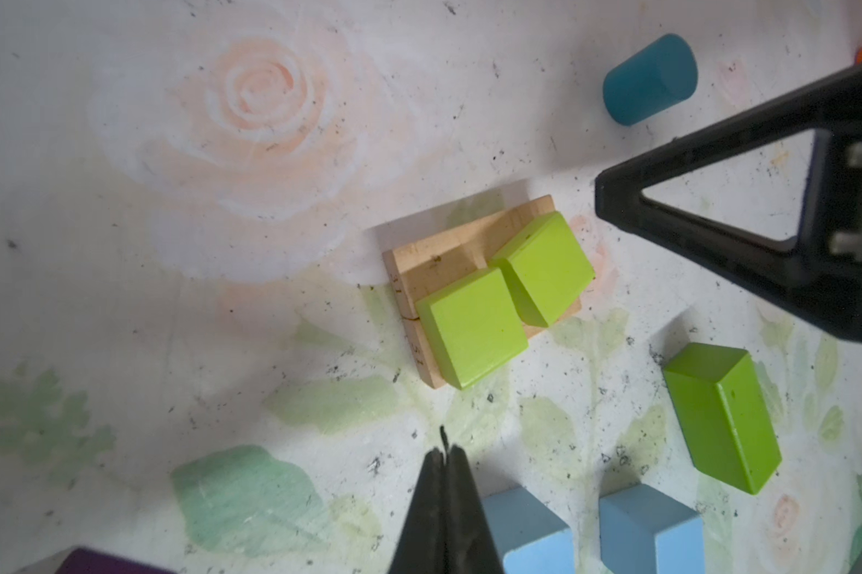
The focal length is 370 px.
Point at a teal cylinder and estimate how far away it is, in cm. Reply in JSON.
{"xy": [651, 82], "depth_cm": 17.1}
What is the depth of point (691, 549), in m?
0.16
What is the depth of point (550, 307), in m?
0.14
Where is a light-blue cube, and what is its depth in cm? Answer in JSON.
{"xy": [651, 531], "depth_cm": 15.4}
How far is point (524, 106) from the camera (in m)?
0.17
